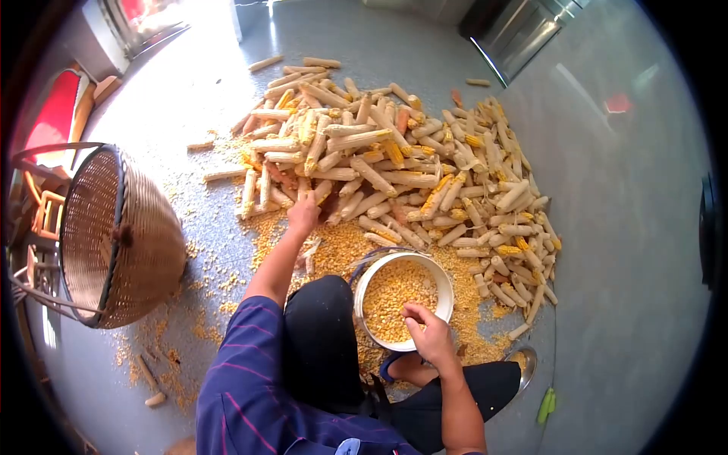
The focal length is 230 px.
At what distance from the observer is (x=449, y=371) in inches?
13.56

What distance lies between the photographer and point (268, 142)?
0.687 m

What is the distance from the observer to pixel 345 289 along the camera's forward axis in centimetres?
38.6

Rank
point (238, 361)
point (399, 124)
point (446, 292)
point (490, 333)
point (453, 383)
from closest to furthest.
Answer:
point (238, 361) < point (453, 383) < point (446, 292) < point (399, 124) < point (490, 333)

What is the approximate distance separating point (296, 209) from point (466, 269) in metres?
0.665

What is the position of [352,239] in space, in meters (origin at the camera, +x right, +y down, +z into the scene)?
(-0.034, 0.033, 0.797)

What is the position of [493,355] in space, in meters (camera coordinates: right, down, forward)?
(0.599, 0.575, 0.827)

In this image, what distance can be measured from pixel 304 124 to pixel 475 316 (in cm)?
96.7

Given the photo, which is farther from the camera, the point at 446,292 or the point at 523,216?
the point at 523,216

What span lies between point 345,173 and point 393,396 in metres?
0.826

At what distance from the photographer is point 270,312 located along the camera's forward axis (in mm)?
315

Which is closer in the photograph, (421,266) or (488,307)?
(421,266)

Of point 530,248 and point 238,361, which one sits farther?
point 530,248

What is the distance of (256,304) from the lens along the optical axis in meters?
0.320

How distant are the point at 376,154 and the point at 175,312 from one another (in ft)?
3.100

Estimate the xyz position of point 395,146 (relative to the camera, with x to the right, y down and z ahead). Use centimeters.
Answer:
(10.8, -26.7, 71.2)

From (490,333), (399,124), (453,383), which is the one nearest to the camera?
(453,383)

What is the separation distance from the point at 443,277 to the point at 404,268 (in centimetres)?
11.1

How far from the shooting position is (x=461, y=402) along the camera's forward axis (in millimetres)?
314

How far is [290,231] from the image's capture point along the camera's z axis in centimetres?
55.5

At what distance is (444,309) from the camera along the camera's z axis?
0.592m

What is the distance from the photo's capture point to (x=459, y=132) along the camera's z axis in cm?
81.4

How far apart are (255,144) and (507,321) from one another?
128.5 centimetres
